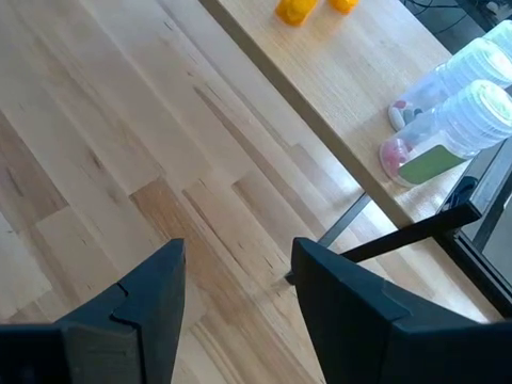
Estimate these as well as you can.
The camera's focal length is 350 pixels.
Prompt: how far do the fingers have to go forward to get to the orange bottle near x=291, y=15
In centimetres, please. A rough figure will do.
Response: It's 17 centimetres.

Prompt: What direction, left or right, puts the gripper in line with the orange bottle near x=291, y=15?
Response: It's right for the orange bottle near x=291, y=15.

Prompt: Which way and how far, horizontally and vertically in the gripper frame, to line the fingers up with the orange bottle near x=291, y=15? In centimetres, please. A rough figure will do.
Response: You'd move 4 centimetres right and 9 centimetres up.

